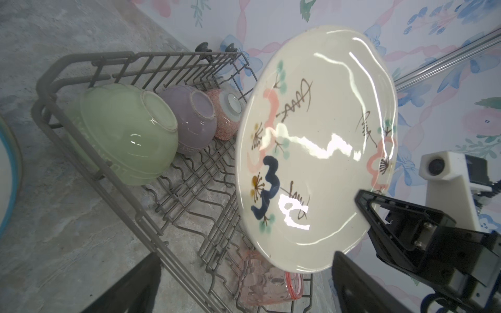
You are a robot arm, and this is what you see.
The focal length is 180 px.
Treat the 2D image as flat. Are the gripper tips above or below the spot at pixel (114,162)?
below
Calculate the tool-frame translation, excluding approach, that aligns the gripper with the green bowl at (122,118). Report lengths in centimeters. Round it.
12 to the left, then 5 up
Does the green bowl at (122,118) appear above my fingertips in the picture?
yes
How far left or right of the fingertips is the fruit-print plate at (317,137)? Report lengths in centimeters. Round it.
7 to the right
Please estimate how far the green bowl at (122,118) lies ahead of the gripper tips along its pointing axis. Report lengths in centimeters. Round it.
11
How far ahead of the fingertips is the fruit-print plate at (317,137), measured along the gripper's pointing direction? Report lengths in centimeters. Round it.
9
